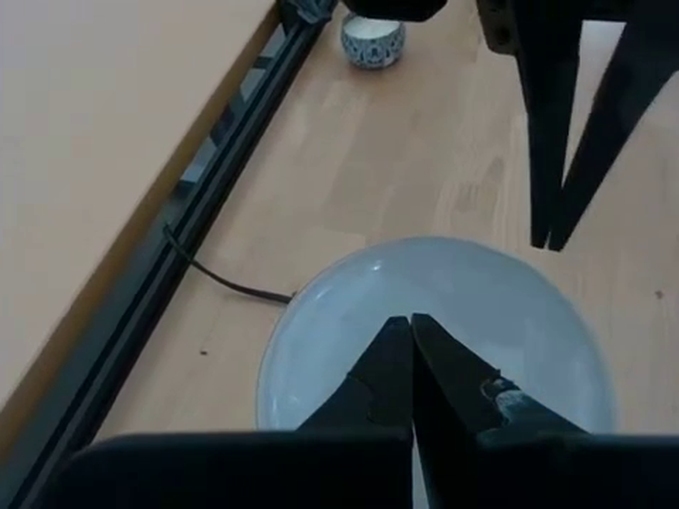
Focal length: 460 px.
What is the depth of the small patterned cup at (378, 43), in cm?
45.2
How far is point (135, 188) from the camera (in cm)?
35.3
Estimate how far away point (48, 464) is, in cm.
28.2
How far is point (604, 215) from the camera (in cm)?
33.4
